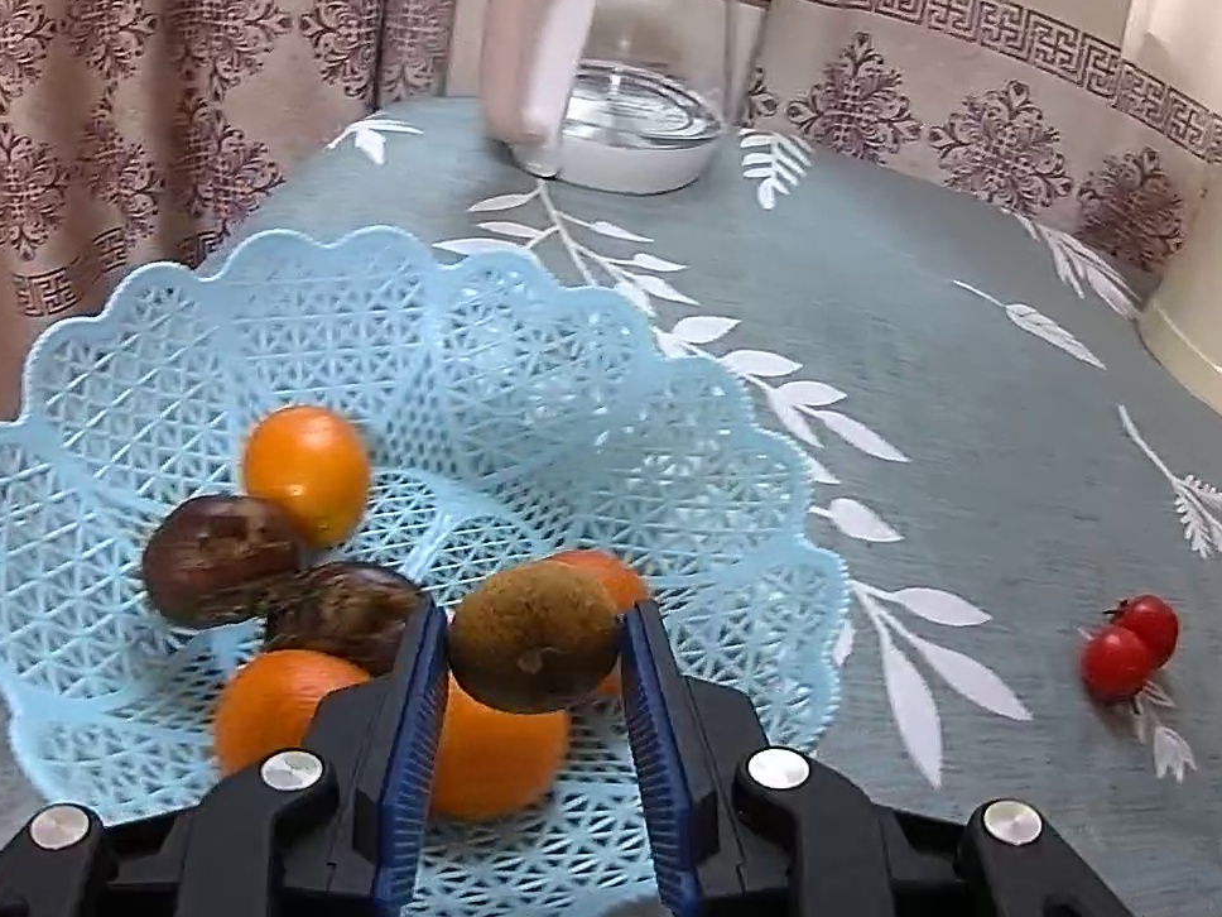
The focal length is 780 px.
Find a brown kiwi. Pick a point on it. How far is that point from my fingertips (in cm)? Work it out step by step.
Where the fingertips would meet: pixel (527, 634), depth ≈ 13.1 cm
Brown kiwi: pixel (532, 637), depth ≈ 10.9 cm
Ahead = object depth - fingertip depth = 10.9 - 13.1 = -2.2 cm
Right of the fingertips ≈ 0.1 cm
Down from the fingertips ≈ -0.5 cm
Total distance = √(ahead² + right² + down²) = √((-2.2)² + 0.1² + (-0.5)²) = 2.3 cm
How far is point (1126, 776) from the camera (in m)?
0.190
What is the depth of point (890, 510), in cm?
27.5
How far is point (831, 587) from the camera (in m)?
0.179
